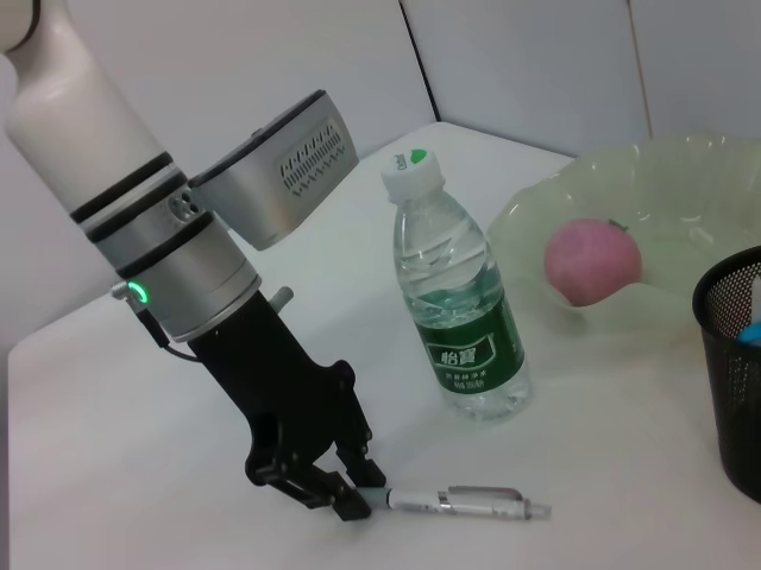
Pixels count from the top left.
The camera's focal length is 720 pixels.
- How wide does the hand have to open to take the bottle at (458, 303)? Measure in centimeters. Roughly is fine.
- That'd be about 6 centimeters.
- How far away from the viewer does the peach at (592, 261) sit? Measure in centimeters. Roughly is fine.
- Looks like 49 centimeters.
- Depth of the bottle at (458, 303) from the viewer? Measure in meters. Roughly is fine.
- Close to 0.41 meters.
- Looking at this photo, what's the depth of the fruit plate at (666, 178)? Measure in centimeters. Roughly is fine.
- I'd estimate 57 centimeters.
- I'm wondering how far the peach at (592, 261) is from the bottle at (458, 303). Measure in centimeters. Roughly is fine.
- Just about 13 centimeters.
